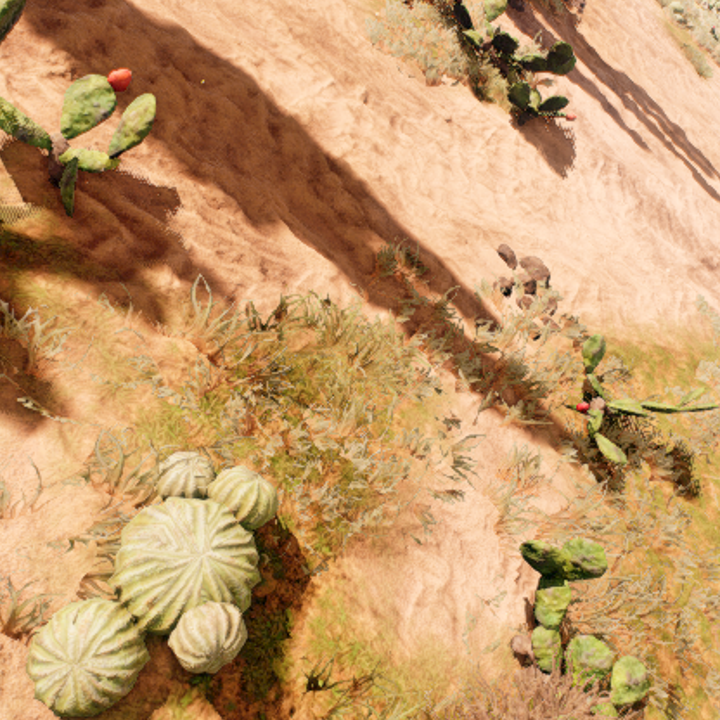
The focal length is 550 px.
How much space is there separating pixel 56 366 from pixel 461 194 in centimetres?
262

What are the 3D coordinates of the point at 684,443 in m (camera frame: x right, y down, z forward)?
(1.97, 0.52, 3.28)

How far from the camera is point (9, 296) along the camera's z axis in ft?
5.56

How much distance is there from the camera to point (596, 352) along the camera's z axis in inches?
111

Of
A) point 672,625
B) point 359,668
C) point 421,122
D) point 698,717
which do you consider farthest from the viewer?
point 421,122

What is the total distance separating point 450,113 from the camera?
13.1ft

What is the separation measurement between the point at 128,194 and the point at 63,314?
662mm

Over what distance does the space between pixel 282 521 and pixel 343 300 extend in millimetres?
1122

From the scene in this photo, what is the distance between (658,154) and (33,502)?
259 inches

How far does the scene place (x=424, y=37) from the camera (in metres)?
4.30

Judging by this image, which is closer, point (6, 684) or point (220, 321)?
point (6, 684)

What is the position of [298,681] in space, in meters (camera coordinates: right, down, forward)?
(-0.17, 0.92, 1.52)

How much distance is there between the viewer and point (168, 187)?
231cm

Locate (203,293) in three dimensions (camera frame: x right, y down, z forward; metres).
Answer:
(-0.58, -0.24, 2.10)

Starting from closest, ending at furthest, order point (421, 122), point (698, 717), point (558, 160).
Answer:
point (698, 717)
point (421, 122)
point (558, 160)

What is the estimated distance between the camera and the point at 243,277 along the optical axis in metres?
2.25

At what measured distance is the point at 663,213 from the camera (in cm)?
514

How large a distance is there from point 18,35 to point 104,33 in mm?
369

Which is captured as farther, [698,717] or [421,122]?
[421,122]

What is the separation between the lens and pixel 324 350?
7.03ft

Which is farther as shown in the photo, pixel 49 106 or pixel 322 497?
pixel 49 106

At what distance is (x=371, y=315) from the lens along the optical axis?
8.46 feet

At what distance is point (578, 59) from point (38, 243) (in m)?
6.21
